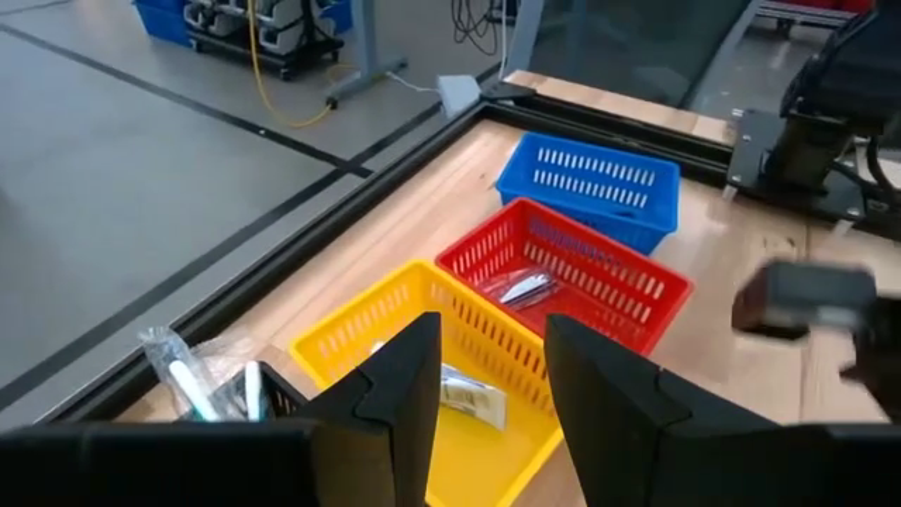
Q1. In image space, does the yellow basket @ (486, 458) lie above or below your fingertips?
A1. In the image, the yellow basket @ (486, 458) is below the fingertips.

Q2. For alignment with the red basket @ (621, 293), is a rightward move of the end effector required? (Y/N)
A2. Y

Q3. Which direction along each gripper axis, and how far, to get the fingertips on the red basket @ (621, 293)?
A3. You'd move 12.0 cm right, 9.3 cm down and 22.9 cm forward.

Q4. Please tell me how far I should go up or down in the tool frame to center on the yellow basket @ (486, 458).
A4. 15.5 cm down in the tool frame.

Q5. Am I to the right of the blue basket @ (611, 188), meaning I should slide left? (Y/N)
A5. N

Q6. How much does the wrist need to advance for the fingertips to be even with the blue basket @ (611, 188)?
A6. Looks like 36.6 cm.

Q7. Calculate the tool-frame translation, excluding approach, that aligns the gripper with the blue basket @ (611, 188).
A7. It's 14.9 cm right and 3.7 cm down.

